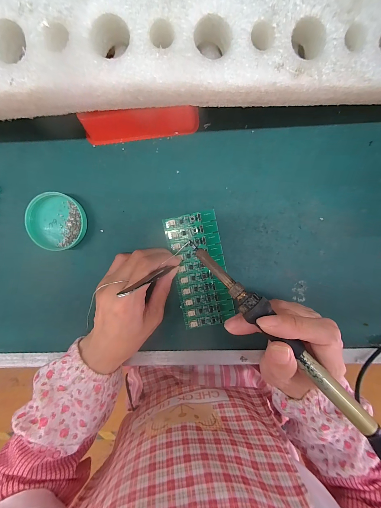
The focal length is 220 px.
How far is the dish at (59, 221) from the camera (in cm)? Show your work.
Edges: (24, 221), (87, 221)
Physical size ≈ 7.4 cm
Apparent size = 87 − 24 = 63 px
Depth = focal length × physical size / apparent size = 220 × 7.4 / 63 = 25.8 cm
